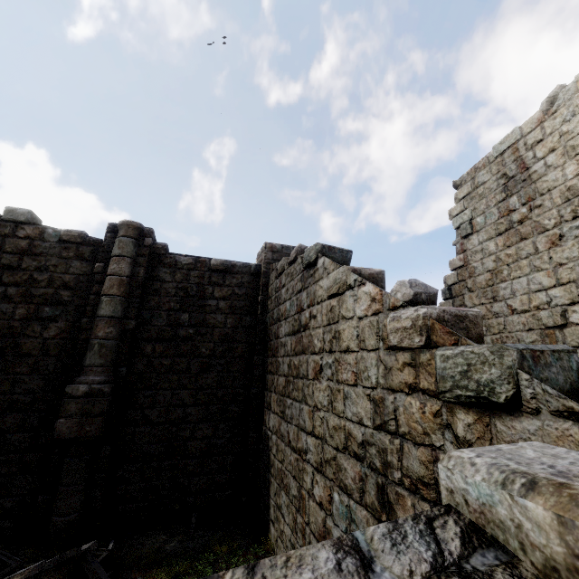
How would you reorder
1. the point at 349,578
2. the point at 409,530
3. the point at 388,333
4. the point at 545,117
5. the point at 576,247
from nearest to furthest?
the point at 349,578, the point at 409,530, the point at 388,333, the point at 576,247, the point at 545,117

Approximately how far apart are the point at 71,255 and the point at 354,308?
8.79 m

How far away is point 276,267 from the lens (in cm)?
936

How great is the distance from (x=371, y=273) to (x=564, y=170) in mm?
5014

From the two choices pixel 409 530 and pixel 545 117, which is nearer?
pixel 409 530

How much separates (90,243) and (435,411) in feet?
33.1

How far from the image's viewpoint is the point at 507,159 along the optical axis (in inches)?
292

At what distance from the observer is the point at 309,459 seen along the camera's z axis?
5.11 meters

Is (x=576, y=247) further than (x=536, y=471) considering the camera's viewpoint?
Yes

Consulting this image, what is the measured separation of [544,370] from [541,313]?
5.27 metres

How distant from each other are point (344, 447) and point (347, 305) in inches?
81.2

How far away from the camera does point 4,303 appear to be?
791cm

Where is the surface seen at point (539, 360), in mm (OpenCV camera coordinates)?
(1942, 551, 2248)

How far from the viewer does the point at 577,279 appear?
5668 millimetres

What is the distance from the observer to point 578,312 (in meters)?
5.61

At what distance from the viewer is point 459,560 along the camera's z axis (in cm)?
85

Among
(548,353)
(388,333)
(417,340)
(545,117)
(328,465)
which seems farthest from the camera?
(545,117)

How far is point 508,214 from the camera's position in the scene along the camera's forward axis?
7.26m

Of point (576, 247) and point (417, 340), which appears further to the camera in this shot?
point (576, 247)

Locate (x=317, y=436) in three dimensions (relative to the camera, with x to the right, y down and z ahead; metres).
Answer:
(0.47, 2.52, 4.96)

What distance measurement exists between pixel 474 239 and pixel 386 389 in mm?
6897

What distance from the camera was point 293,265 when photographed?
7547mm

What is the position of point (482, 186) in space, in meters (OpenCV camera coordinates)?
(5.43, -2.89, 8.14)
